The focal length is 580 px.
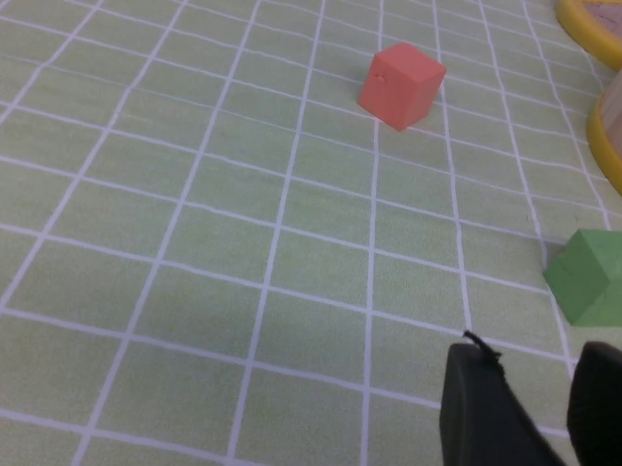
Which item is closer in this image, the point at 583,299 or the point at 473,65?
the point at 583,299

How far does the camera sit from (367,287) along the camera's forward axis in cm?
27.0

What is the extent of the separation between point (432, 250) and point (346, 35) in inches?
8.63

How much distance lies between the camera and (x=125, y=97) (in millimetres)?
324

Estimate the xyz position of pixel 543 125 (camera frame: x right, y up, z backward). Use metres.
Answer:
(0.168, 0.077, -0.426)

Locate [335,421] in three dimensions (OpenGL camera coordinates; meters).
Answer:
(0.009, -0.070, -0.218)

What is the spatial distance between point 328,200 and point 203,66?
5.13 inches

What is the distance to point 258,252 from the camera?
26.8 cm

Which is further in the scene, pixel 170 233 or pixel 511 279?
pixel 511 279

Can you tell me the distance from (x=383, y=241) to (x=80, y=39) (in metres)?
0.219

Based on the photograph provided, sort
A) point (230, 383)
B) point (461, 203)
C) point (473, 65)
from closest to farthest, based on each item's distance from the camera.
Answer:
point (230, 383)
point (461, 203)
point (473, 65)

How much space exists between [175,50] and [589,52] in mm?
379

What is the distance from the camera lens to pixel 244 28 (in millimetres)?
414

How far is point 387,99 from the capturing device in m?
0.362

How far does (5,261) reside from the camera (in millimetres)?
228

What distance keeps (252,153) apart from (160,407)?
0.513ft

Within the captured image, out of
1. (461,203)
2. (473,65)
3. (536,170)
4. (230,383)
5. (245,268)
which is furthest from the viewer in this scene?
(473,65)

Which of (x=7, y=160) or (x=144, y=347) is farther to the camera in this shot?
(x=7, y=160)

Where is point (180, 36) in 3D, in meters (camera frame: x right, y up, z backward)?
(-0.085, 0.128, -0.384)

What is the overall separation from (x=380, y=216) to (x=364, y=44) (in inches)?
7.50

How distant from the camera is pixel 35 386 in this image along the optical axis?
0.197 m

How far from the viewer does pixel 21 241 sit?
9.35 inches

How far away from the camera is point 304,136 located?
1.120 ft
